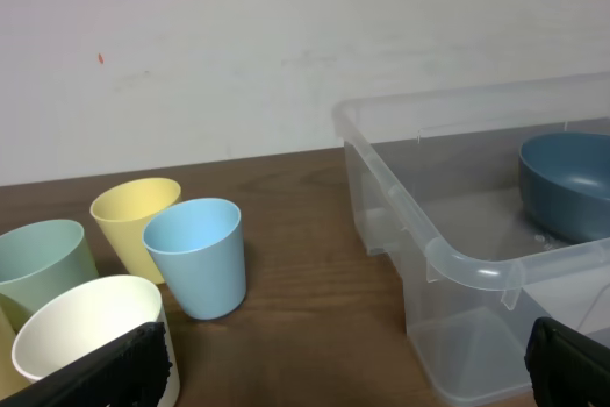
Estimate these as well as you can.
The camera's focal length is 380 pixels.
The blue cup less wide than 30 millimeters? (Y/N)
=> N
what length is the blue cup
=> approximately 100 millimeters
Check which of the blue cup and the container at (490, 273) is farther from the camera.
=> the blue cup
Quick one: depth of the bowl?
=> approximately 417 millimeters
